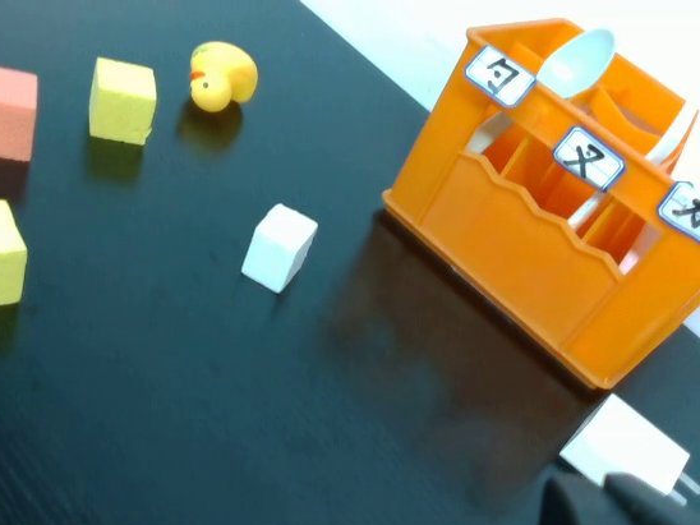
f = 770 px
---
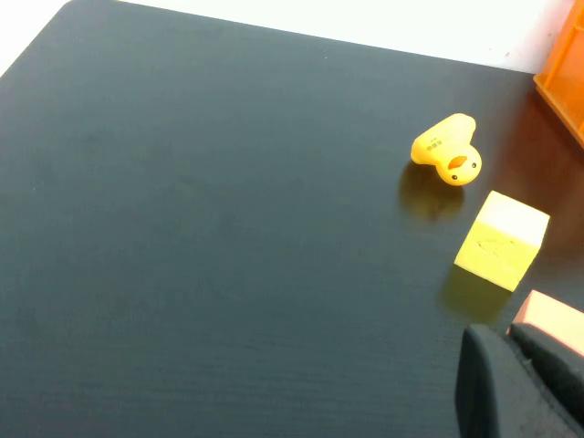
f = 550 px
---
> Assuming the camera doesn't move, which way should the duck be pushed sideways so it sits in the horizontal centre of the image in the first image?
right
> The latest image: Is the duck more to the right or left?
right
